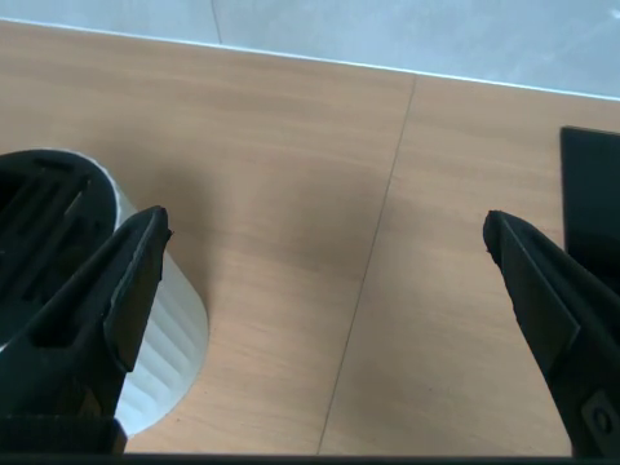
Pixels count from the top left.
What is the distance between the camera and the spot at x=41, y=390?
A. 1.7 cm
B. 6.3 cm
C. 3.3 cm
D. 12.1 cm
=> B
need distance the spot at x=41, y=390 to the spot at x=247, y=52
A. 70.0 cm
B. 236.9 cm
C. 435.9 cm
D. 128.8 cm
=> A
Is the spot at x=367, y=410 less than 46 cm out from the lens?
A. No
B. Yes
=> B
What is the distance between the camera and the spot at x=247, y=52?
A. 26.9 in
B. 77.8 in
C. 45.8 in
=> A
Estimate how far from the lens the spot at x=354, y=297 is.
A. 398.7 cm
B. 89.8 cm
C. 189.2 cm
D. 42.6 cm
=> D
